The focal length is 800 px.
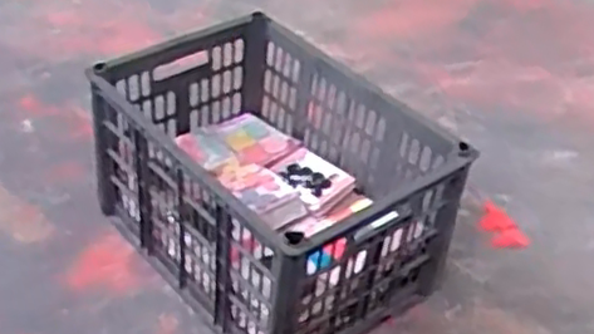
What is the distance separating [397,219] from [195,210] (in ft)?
0.947

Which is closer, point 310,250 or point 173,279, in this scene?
point 310,250

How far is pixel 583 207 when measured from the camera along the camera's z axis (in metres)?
1.465

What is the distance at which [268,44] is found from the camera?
1363 mm

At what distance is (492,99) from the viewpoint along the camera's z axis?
1.654 meters

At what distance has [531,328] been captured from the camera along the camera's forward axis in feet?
4.027

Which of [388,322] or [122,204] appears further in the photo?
[122,204]

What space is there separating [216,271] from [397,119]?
34.4cm

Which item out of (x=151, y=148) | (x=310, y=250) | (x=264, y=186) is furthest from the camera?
(x=264, y=186)

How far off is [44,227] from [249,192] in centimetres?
39.2

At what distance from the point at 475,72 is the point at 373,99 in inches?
22.98

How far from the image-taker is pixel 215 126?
56.24 inches

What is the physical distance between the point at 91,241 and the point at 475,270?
2.106 feet

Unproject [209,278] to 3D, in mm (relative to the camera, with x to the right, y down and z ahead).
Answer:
(-128, 162, 1158)

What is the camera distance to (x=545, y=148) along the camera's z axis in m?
1.571

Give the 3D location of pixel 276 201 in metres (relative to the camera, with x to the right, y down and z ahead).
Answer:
(-0.031, 0.054, 1.243)

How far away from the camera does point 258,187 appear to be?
126.3cm

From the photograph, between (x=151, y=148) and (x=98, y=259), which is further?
(x=98, y=259)

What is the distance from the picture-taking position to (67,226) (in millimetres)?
1396

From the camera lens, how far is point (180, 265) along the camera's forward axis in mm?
1240

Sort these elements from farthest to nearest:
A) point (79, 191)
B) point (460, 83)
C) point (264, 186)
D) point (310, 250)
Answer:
point (460, 83) → point (79, 191) → point (264, 186) → point (310, 250)

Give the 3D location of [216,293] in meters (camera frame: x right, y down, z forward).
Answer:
(-0.116, 0.183, 1.150)

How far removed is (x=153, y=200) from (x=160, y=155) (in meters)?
0.108
